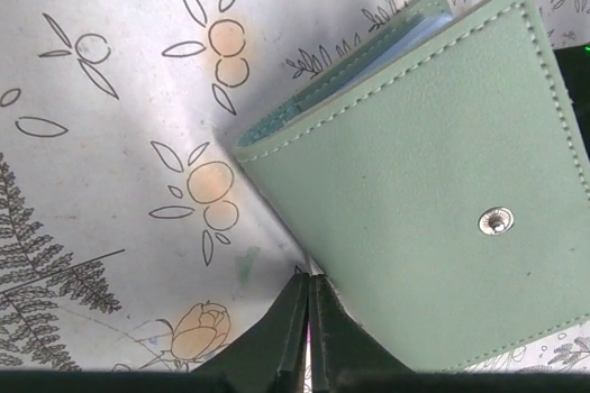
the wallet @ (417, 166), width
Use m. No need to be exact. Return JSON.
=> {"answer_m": 0.07}
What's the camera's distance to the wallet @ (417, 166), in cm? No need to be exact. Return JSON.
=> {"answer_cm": 12}
